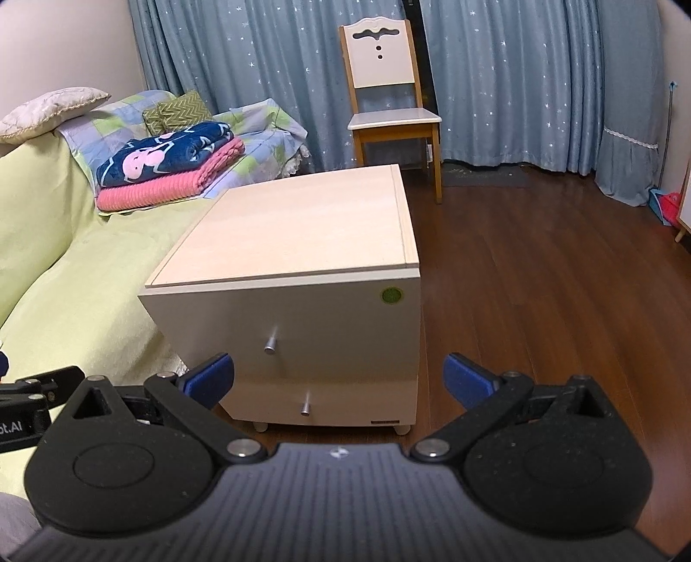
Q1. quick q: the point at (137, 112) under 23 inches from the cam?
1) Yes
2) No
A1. 2) No

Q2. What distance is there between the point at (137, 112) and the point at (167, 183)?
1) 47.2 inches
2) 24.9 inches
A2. 2) 24.9 inches

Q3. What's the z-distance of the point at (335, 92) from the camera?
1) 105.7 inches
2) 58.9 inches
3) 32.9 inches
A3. 2) 58.9 inches

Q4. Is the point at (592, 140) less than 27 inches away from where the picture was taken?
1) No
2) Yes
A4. 1) No

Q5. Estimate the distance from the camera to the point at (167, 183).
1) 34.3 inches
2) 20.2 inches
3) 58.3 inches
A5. 1) 34.3 inches

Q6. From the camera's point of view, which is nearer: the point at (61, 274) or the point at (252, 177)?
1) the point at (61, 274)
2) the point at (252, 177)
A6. 1) the point at (61, 274)

